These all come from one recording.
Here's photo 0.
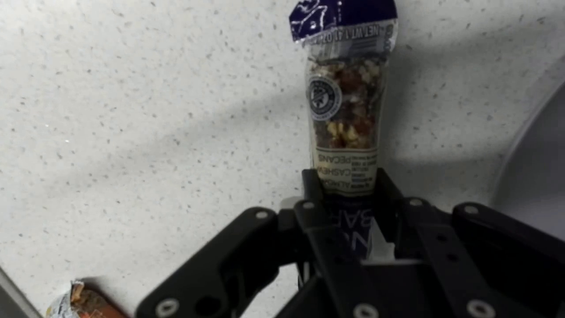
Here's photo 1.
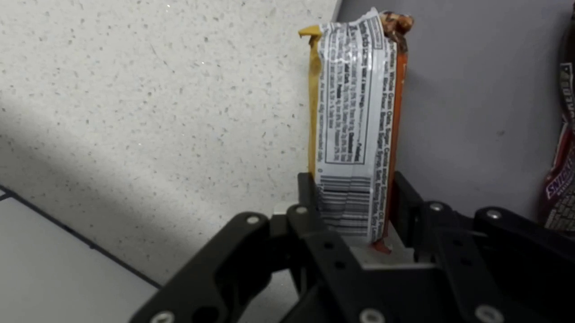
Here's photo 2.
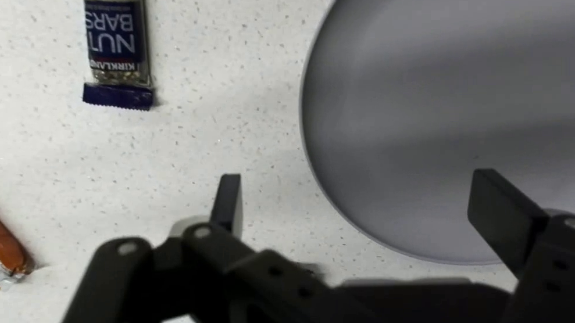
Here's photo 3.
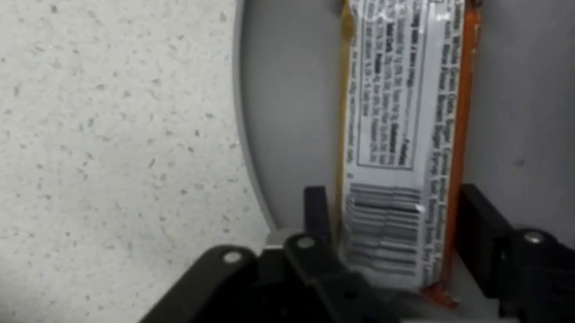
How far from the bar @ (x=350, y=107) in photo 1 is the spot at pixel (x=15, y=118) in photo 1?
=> 0.263 meters.
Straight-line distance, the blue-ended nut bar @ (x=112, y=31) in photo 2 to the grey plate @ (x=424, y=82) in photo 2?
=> 0.208 meters.
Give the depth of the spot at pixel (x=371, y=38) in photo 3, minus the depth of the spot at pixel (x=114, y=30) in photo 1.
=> -0.073 meters.
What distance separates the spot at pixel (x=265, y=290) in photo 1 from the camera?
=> 0.258 meters.
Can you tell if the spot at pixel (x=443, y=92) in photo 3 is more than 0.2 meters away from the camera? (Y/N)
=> N.
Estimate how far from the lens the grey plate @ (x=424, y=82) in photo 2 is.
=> 0.290 meters.
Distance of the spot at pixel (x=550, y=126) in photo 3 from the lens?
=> 0.171 meters.
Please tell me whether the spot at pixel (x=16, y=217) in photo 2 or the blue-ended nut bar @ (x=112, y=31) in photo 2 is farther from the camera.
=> The spot at pixel (x=16, y=217) in photo 2.
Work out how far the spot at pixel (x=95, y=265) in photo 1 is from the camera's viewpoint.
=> 0.266 meters.
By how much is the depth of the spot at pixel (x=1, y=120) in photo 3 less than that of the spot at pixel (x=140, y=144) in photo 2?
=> 0.109 meters.
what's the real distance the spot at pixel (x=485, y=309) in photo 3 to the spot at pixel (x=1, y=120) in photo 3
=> 0.212 meters.
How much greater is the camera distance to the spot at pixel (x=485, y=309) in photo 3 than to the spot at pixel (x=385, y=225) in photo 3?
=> 0.033 meters.
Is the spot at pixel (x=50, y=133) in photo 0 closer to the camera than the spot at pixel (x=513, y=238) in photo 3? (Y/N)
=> N.
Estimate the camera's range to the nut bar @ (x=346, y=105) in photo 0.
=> 0.144 meters.
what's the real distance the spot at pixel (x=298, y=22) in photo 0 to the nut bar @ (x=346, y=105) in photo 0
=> 0.043 meters.
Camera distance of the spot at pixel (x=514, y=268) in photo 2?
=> 0.137 meters.
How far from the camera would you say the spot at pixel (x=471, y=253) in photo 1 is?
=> 0.094 meters.
